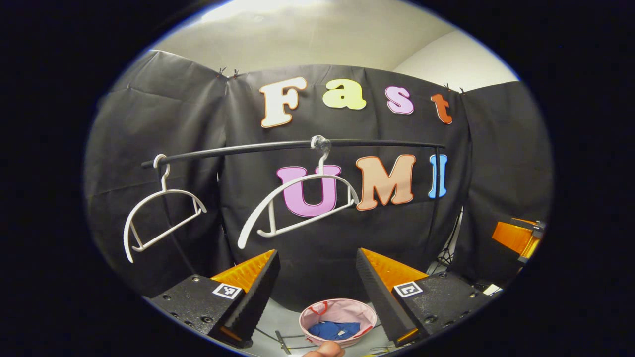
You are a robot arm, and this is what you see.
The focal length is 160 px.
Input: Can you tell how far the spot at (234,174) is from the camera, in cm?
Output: Approx. 70.5 centimetres
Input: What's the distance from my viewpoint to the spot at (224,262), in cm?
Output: Approx. 64.9 centimetres
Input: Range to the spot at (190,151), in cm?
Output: Approx. 50.3 centimetres
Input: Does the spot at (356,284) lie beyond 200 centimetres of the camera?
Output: No
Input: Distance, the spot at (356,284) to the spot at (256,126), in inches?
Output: Approx. 47.7 inches
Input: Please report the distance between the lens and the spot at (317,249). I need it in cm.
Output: Approx. 78.0 centimetres
